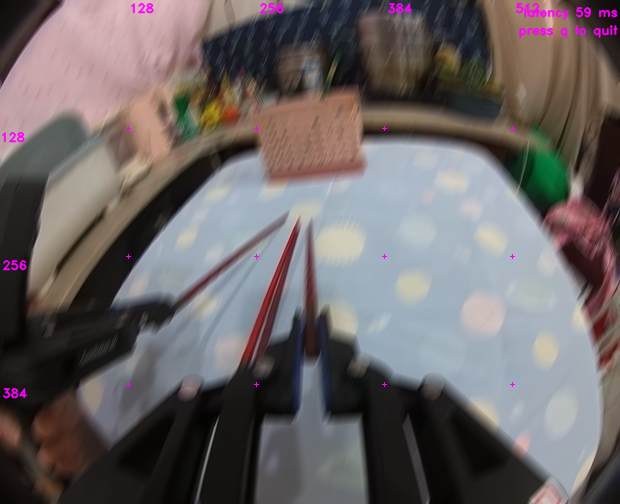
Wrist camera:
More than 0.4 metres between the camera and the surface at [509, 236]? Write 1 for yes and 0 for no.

0

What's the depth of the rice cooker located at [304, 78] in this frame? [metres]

0.713 metres

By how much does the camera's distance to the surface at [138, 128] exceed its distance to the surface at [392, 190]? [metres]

0.183 metres

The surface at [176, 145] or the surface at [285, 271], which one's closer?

the surface at [285, 271]

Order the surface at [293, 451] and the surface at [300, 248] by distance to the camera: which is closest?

the surface at [293, 451]

